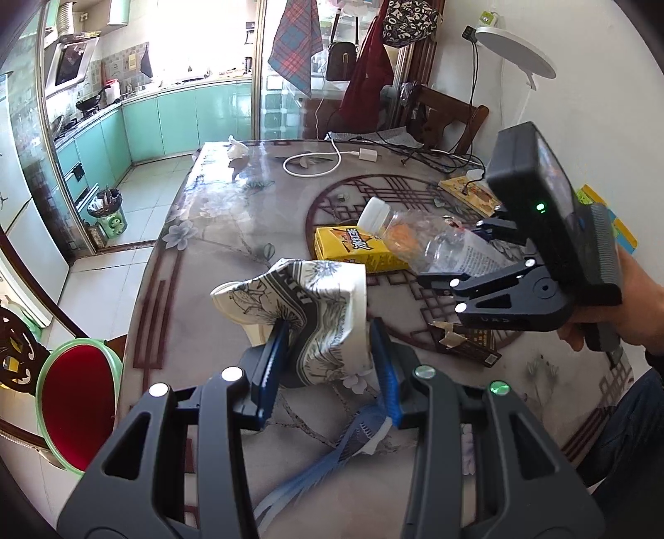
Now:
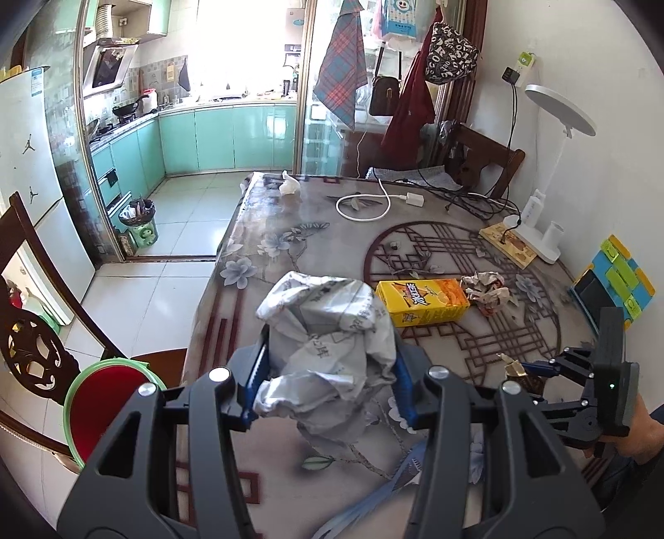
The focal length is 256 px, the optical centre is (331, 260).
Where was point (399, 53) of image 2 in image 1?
[356, 18]
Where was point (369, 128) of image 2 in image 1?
[327, 94]
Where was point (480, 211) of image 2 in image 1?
[441, 166]
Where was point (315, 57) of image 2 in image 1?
[268, 28]
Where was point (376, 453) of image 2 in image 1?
[316, 417]
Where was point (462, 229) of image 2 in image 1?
[419, 181]
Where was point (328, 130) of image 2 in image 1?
[285, 99]
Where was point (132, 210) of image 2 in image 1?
[99, 201]
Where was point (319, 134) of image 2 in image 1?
[276, 103]
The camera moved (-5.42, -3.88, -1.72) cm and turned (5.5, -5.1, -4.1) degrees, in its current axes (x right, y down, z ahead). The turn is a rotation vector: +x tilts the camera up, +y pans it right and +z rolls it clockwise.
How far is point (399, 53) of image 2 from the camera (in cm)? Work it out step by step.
Match in image 1: (356, 18)
Lens distortion: too large to triangulate
Estimated depth ≈ 80.1 cm
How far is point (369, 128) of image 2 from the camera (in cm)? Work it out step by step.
Match in image 1: (327, 94)
Lens distortion: too large to triangulate
Estimated depth ≈ 105.5 cm
